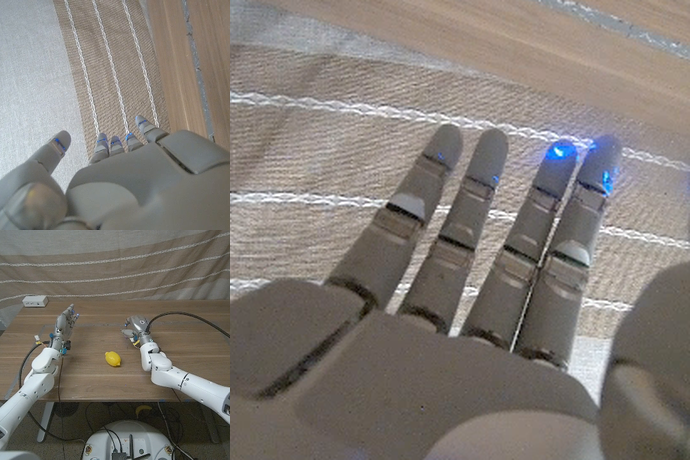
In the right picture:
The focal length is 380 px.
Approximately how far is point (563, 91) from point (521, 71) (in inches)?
2.82

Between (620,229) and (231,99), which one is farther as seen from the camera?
(620,229)

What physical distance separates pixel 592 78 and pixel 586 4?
0.16 m

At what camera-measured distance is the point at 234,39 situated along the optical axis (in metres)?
0.46

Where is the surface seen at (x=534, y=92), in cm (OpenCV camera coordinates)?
(10.0, -16.4, 48.9)

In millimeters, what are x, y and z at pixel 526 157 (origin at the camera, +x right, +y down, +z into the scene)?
(92, -90, 501)

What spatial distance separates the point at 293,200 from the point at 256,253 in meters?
0.08

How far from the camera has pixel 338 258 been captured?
0.52m

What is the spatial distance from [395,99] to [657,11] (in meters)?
0.34

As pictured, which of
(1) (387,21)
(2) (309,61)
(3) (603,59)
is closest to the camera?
(3) (603,59)

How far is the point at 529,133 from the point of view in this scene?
49.6 cm

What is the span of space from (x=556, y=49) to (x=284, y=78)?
0.32 m

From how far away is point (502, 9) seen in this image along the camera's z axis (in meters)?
0.26

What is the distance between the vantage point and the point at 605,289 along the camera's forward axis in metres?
0.54

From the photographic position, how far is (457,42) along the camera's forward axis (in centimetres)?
37.9

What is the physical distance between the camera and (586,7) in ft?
0.72

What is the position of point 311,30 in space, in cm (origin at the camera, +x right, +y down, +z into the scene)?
(-16.3, -20.6, 46.2)

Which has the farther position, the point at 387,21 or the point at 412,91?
the point at 412,91

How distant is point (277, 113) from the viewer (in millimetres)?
476

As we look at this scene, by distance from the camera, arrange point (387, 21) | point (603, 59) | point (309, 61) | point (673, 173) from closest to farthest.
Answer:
point (603, 59) → point (387, 21) → point (309, 61) → point (673, 173)

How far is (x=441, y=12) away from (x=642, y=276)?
0.43 m

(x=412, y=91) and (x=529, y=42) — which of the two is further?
(x=412, y=91)

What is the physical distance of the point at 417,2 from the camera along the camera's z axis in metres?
0.30
